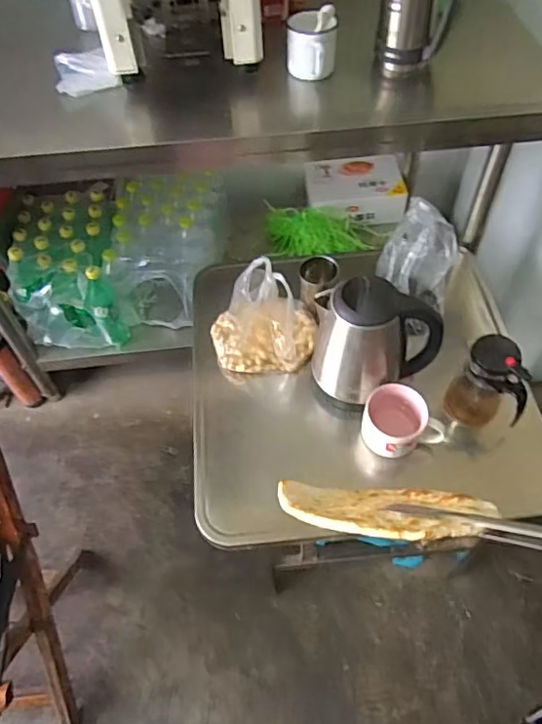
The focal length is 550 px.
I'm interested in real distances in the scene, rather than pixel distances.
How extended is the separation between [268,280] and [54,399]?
92.6 centimetres

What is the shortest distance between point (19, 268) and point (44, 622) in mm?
766

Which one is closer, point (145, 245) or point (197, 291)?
point (197, 291)

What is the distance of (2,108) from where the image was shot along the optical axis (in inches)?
51.20

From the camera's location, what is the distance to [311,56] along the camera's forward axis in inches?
35.72

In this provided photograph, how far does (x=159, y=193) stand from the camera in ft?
4.69

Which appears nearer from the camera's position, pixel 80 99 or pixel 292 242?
pixel 80 99

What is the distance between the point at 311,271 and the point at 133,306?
560mm

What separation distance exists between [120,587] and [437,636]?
70.0 centimetres

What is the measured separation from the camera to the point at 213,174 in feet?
4.64

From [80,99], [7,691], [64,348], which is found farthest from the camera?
[64,348]

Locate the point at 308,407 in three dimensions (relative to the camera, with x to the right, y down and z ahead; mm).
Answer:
(75, 91, 1100)

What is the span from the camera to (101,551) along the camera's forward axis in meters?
1.26

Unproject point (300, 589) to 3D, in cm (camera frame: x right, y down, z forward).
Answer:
(6.6, 50.7, 122.6)

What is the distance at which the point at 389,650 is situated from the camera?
46.12 inches

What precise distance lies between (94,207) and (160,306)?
305mm

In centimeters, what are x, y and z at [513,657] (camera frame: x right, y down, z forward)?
(50.7, 61.8, 115.2)

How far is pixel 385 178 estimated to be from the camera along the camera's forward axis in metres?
1.57

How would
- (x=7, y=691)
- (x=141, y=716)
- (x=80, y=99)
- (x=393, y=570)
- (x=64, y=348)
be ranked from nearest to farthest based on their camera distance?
(x=7, y=691) < (x=80, y=99) < (x=141, y=716) < (x=393, y=570) < (x=64, y=348)

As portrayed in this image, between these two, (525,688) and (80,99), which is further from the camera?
(525,688)

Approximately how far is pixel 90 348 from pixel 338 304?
0.81 metres

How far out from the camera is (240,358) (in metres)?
1.00

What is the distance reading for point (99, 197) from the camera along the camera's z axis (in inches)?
55.58
